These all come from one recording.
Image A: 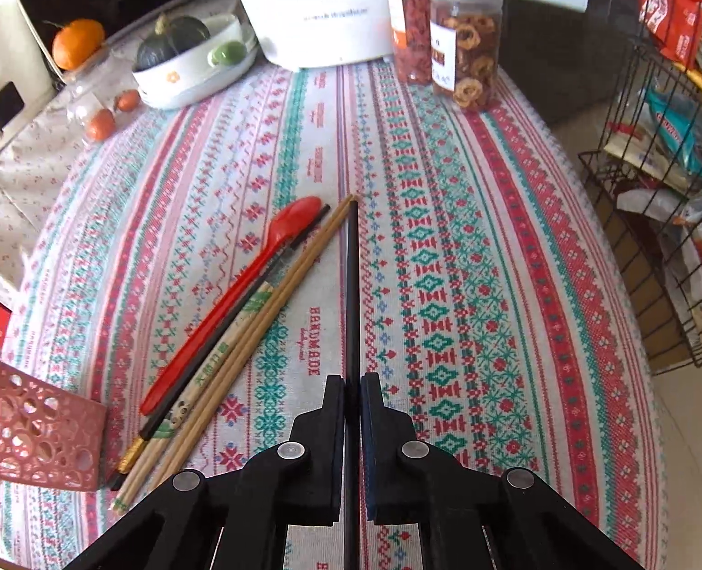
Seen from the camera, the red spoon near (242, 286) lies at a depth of 20.9 cm.
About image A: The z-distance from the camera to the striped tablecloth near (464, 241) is 20.1 cm.
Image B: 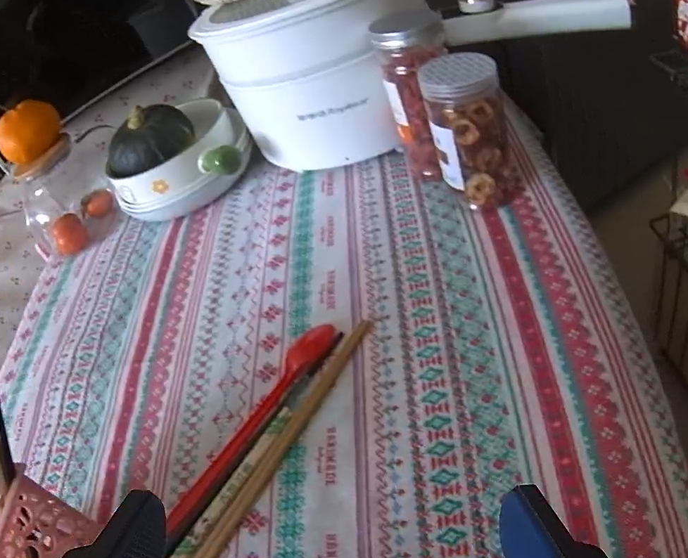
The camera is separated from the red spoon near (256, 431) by 33.3 cm.
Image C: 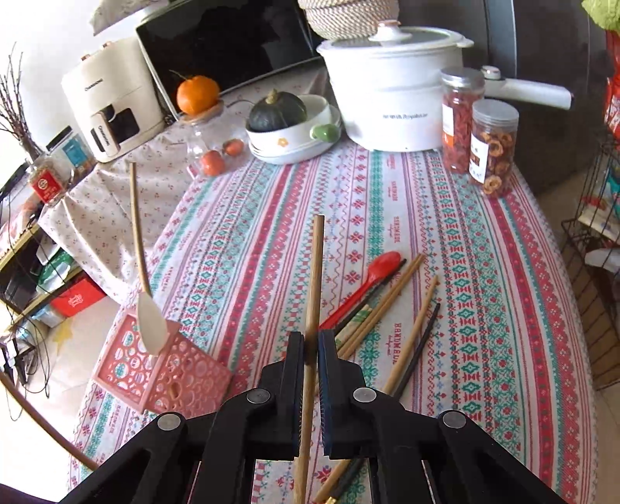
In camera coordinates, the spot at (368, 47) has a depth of 29.4 cm.
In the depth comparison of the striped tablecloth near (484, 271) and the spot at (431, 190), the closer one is the striped tablecloth near (484, 271).
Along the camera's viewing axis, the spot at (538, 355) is 18.7 cm out.
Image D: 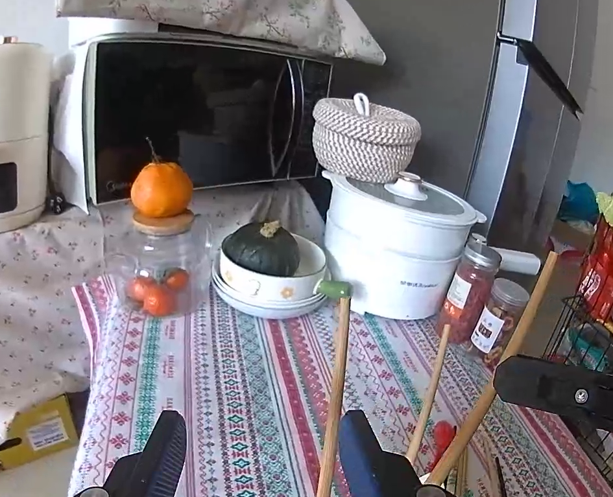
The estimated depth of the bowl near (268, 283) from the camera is 51.0 cm.
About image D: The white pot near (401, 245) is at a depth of 53.7 cm.
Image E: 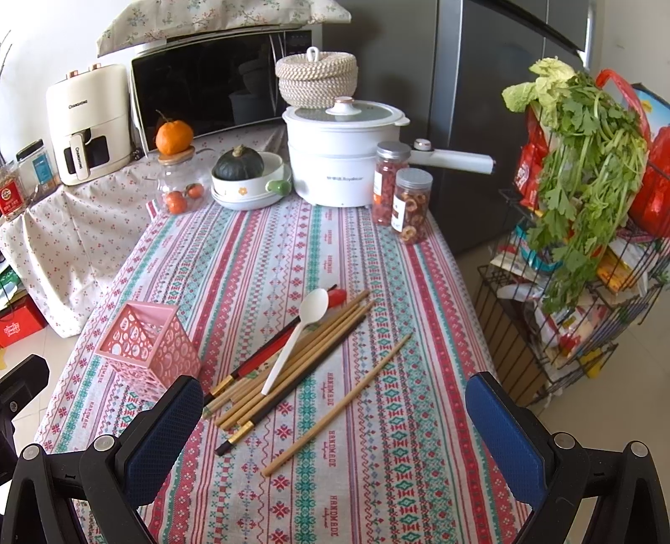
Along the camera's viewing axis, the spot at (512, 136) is 76.5 cm out.
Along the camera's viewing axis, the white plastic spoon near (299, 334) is 36.4 cm out.
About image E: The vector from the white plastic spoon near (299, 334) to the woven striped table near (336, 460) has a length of 15.5 cm.
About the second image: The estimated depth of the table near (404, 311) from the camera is 37.3 cm.
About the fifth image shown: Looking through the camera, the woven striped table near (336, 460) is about 26.4 cm away.
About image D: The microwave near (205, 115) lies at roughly 60.9 cm from the camera.
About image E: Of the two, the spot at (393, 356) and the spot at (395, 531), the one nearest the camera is the spot at (395, 531).
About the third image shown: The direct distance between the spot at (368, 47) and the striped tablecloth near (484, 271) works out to 31.3 cm.
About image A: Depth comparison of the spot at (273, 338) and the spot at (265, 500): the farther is the spot at (273, 338).
